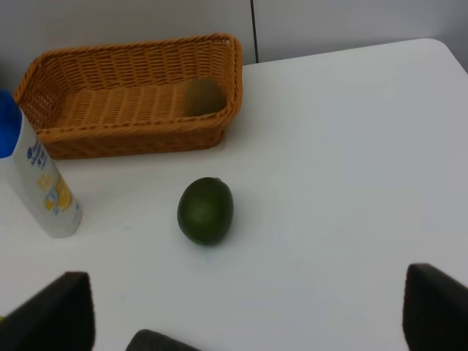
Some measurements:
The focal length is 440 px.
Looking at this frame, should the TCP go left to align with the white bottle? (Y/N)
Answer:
Y
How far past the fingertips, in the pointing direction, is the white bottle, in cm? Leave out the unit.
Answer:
28
